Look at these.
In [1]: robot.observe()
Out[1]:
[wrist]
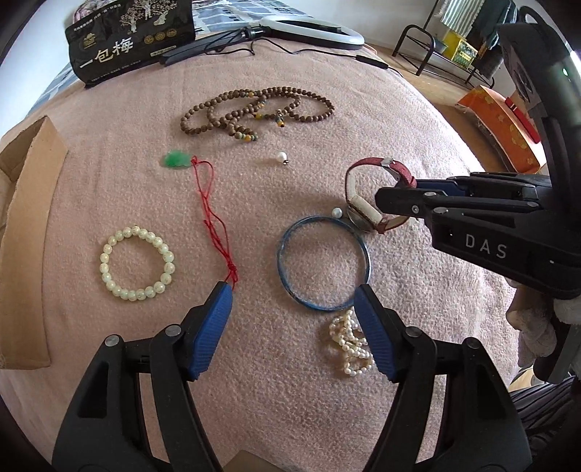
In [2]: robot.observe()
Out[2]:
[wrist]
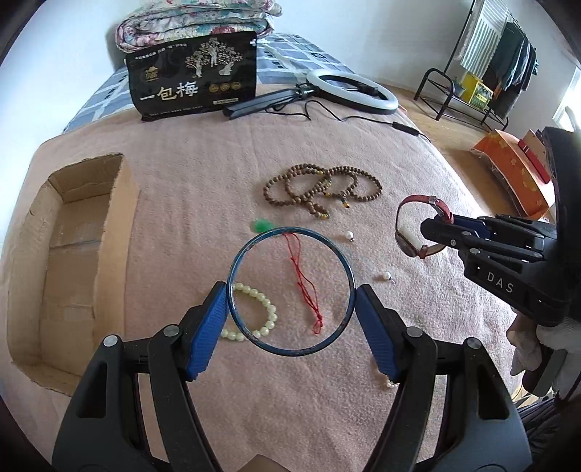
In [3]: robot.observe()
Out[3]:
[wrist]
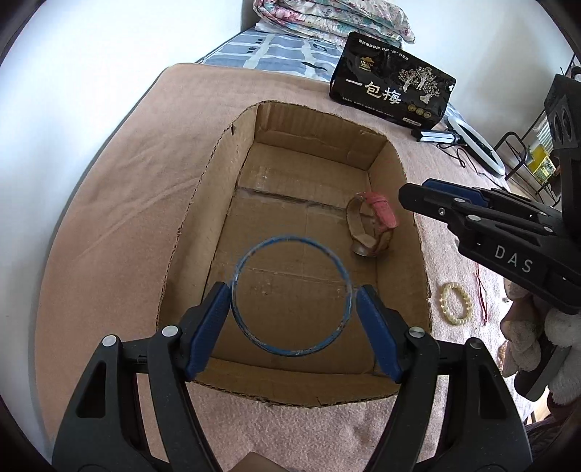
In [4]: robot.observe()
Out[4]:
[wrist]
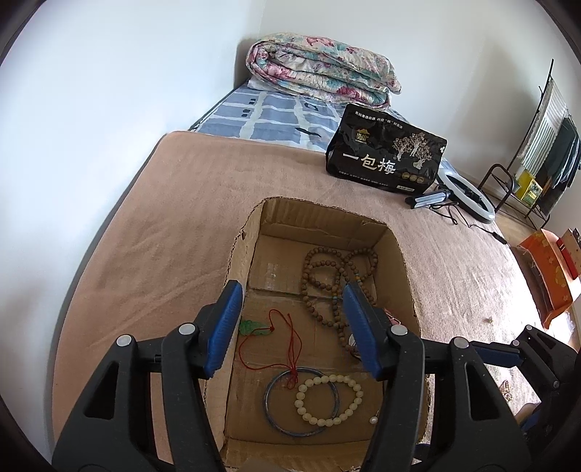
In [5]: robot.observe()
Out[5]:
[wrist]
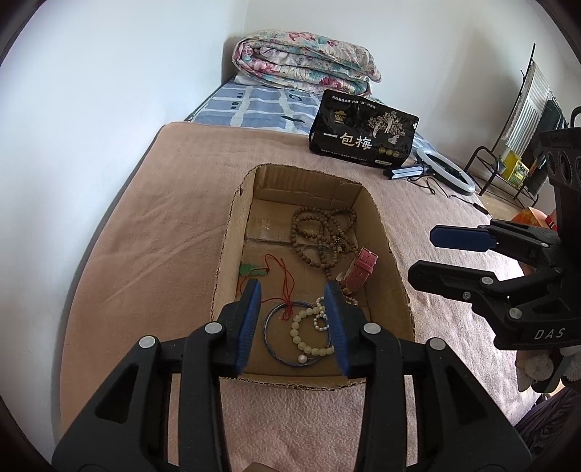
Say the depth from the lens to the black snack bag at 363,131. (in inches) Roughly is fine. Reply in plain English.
Somewhere near 17 inches.
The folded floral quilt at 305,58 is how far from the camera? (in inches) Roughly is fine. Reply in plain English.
33 inches.
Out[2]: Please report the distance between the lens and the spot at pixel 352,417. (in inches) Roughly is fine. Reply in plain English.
Around 6 inches.
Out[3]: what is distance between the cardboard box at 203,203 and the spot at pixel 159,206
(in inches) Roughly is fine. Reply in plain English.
Around 3 inches, point to point.
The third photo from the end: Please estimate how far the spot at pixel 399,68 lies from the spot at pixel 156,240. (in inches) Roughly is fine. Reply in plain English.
It's about 18 inches.
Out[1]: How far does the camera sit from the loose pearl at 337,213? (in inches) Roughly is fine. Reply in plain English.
About 7 inches from the camera.
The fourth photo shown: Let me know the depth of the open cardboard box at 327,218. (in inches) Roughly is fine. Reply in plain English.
The depth is 10 inches.
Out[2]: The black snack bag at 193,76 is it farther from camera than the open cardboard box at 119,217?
Yep.
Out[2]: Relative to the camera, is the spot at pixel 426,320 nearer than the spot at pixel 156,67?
Yep.
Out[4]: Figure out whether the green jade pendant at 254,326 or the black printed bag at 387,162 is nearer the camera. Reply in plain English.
The nearer one is the green jade pendant.
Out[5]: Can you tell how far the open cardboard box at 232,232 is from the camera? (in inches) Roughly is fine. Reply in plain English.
The camera is 9 inches from the open cardboard box at 232,232.
